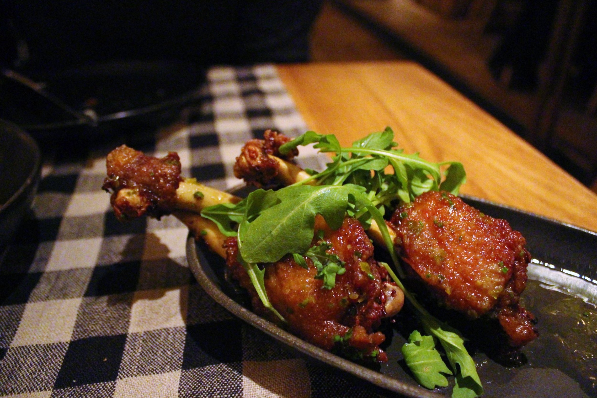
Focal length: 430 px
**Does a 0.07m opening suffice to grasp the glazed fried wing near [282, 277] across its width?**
Yes

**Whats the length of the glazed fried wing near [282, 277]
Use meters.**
~0.106m

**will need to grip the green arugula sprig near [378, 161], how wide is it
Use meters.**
~0.031m

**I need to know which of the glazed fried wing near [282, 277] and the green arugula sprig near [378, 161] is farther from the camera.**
The green arugula sprig

